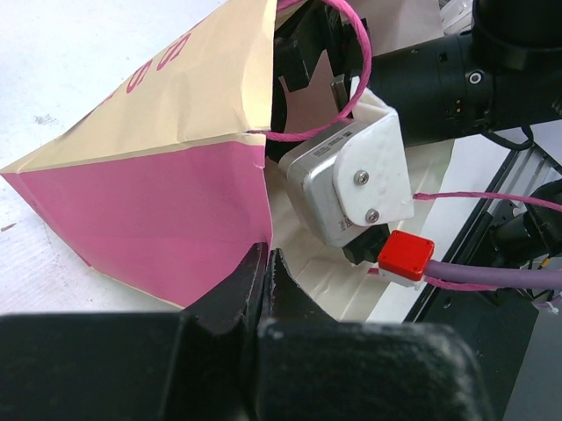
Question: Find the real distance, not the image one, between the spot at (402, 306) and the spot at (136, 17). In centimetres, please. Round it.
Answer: 53 cm or so.

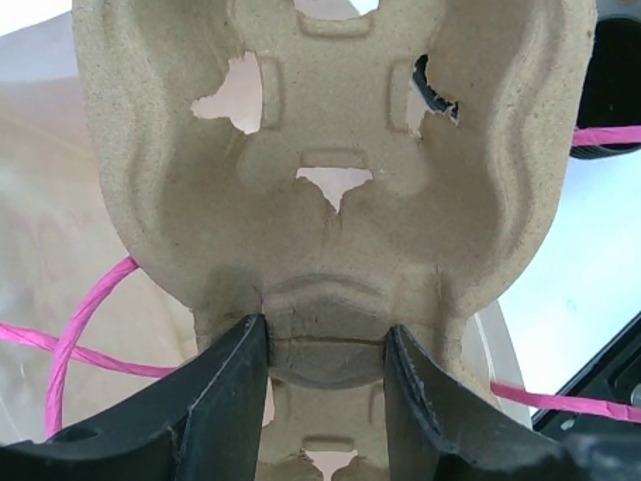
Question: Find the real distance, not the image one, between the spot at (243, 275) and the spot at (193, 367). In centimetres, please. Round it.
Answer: 4 cm or so.

